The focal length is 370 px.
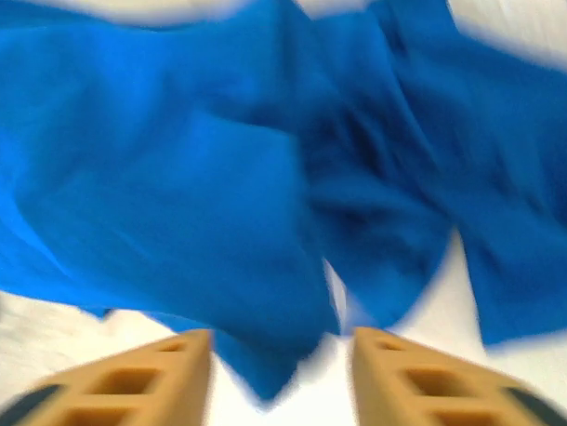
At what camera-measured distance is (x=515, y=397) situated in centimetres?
6.1

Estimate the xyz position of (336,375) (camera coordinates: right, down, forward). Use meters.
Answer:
(0.035, 0.108, 0.244)

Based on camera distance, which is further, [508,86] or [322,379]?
[322,379]

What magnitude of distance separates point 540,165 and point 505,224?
0.037 meters

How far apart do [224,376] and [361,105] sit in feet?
0.747

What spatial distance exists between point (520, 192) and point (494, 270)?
4.6 centimetres

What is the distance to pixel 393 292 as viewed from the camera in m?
0.228

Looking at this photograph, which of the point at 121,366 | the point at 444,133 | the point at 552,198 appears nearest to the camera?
the point at 121,366

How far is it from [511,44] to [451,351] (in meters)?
0.187

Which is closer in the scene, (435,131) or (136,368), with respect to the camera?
(136,368)

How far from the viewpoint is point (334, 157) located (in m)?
0.256

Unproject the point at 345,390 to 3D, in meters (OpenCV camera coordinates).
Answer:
(0.041, 0.116, 0.240)

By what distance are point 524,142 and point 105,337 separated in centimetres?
38.5

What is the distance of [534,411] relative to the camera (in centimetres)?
5.8

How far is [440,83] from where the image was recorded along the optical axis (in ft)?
0.754

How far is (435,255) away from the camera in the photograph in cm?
22.1

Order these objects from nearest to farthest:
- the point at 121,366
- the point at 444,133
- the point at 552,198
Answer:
the point at 121,366, the point at 552,198, the point at 444,133

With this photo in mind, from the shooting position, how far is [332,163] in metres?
0.255

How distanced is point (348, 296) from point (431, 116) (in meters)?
0.127

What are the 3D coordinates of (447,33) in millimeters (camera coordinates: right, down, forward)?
(105, -114, 234)

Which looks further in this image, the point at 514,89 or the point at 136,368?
the point at 514,89

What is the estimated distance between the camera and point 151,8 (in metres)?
0.400

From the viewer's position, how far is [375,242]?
23.9 cm
